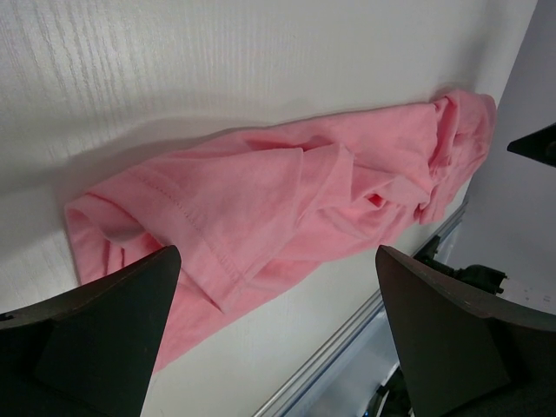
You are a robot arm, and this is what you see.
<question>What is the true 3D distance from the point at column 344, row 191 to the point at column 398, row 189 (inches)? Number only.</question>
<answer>4.1</answer>
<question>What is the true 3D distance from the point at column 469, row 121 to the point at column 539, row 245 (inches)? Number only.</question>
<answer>21.2</answer>
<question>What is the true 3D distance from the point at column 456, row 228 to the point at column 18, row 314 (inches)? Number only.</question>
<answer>37.4</answer>
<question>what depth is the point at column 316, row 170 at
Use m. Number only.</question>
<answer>0.222</answer>
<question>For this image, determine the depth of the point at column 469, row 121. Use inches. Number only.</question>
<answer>17.5</answer>
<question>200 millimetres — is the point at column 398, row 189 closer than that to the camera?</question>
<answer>no</answer>
